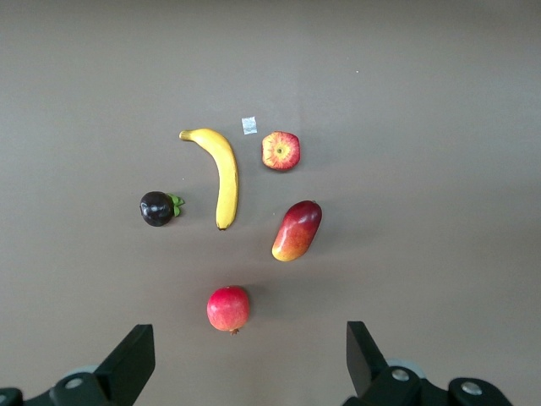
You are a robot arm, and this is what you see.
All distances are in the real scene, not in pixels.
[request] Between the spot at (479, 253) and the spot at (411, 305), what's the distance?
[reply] 0.166 metres
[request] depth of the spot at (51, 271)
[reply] 0.626 metres
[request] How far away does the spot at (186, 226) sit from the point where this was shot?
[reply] 0.618 metres
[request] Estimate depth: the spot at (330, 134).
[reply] 0.598 metres
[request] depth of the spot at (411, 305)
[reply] 0.641 metres
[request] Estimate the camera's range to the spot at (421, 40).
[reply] 0.578 metres
